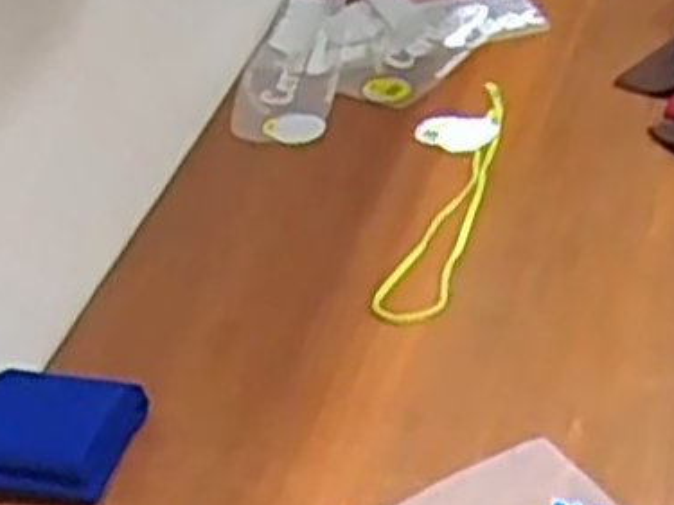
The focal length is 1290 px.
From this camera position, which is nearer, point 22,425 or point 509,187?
point 22,425

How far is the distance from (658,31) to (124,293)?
0.678 meters

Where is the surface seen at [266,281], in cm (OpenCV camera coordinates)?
(-5.8, 2.4, 107.5)

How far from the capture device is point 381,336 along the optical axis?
3.300ft

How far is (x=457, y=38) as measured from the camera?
54.64 inches

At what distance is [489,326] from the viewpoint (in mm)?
991

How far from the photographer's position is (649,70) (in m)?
1.290

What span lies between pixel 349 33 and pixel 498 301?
506 millimetres

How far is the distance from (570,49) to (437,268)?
41.5cm

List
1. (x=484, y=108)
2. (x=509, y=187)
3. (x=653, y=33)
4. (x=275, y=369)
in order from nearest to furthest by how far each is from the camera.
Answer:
(x=275, y=369) → (x=509, y=187) → (x=484, y=108) → (x=653, y=33)

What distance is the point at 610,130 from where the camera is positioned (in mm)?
1186

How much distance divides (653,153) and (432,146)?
0.205m

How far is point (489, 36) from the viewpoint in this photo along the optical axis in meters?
1.378

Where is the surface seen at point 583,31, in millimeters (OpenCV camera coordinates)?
(268, -240, 1394)

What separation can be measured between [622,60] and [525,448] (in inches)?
26.67

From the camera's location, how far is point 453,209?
113.0 cm

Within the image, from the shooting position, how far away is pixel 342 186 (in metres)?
1.195

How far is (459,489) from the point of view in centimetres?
87.7

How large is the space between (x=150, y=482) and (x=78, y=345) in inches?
5.91

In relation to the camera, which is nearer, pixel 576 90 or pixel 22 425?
pixel 22 425

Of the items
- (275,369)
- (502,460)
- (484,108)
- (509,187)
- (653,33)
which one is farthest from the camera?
(653,33)

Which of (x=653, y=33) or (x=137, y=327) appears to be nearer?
(x=137, y=327)

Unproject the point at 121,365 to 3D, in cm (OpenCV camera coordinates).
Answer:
(-16.7, 8.8, 100.9)
